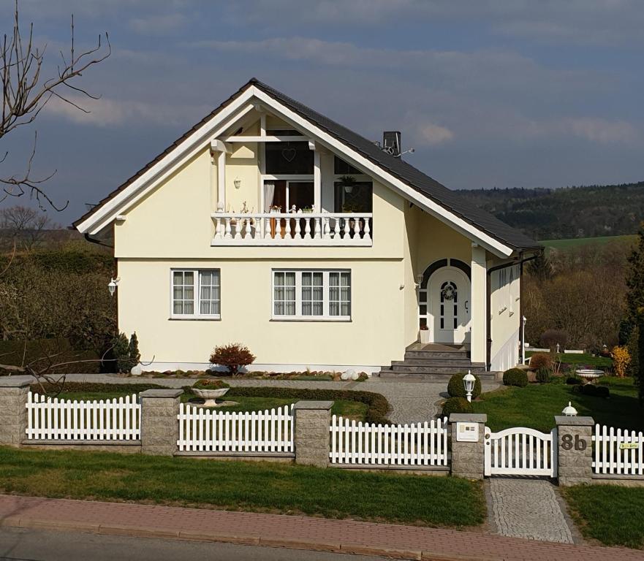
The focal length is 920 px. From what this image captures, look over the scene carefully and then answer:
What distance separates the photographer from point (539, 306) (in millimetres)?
45625

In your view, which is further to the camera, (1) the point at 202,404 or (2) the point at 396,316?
(2) the point at 396,316

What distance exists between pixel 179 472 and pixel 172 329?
1119 centimetres

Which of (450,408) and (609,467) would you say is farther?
(450,408)

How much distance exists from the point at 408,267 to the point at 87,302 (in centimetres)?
1140

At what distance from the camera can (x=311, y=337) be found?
24.0 m

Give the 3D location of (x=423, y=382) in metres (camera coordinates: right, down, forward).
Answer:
(2.53, 2.54, 23.03)

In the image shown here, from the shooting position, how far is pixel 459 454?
13.6 m

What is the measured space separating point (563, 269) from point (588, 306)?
16.6m

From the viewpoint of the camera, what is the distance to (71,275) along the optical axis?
32.2 metres

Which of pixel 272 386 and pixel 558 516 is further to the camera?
pixel 272 386

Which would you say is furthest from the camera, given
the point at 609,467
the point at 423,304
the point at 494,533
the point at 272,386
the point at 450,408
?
the point at 423,304

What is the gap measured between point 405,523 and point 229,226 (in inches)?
541

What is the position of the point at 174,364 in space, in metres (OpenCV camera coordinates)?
(-3.91, 2.22, 24.48)

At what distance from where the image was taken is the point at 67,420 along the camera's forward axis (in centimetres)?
1485

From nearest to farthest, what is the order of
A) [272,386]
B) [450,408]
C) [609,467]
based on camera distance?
[609,467]
[450,408]
[272,386]

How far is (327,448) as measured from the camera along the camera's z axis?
46.0ft

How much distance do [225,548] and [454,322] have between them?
16.0 metres

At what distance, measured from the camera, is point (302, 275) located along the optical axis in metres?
24.2

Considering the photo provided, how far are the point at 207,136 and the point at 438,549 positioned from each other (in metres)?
15.5

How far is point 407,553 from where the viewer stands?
10688 millimetres

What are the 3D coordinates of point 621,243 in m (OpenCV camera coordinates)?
(22.61, -2.79, 69.69)

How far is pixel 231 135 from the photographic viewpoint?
24578mm
